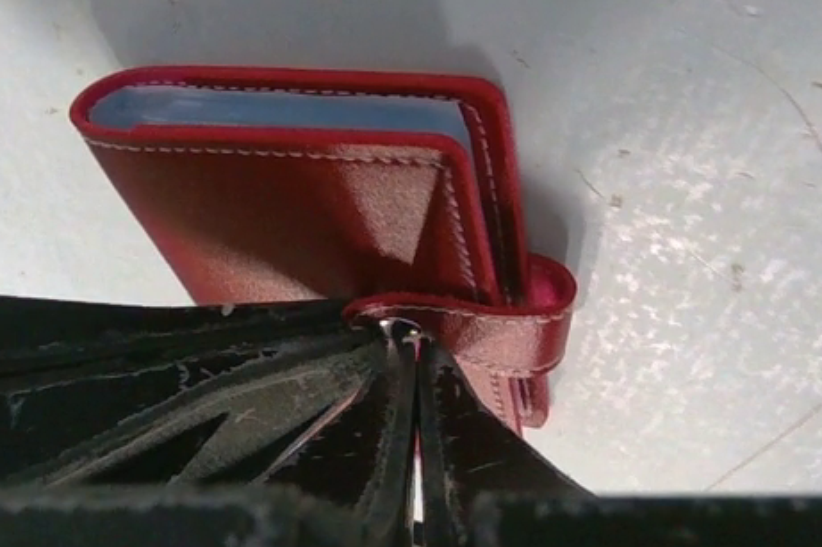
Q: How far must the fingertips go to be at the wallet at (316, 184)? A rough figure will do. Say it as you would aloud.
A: Four centimetres.
